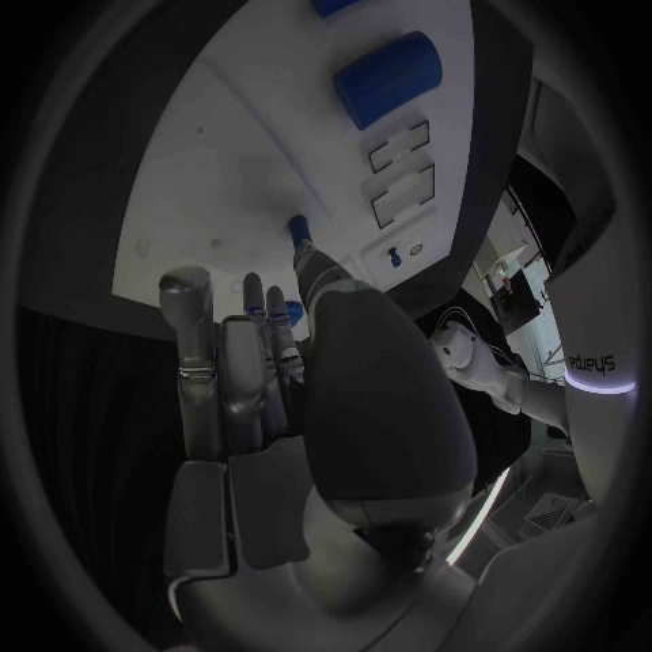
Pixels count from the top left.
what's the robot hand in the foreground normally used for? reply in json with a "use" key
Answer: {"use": "grasping and handling objects"}
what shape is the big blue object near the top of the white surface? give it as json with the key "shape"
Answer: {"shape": "cylinder"}
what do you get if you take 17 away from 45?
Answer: 28
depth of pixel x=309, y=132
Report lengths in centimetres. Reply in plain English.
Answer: Roughly 10.0 centimetres.
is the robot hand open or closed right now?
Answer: looks mostly open
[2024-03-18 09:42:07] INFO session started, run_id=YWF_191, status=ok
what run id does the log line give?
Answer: the run id in the log is YWF_191.
